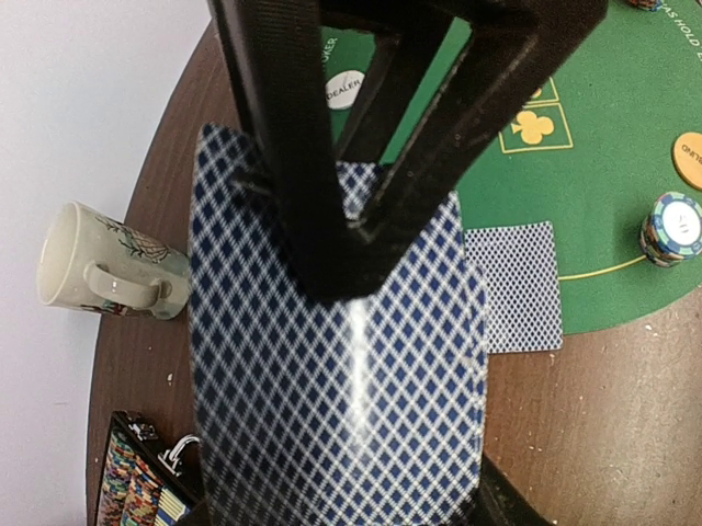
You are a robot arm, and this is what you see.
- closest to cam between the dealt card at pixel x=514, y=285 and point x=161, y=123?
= dealt card at pixel x=514, y=285
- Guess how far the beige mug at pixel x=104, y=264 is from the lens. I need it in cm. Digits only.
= 24.2
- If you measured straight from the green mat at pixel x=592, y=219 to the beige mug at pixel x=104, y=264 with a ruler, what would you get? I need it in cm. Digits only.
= 36.3
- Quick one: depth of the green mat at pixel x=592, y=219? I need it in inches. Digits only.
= 8.6
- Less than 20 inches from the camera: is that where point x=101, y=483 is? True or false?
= True.
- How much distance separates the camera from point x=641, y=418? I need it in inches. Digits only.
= 7.0
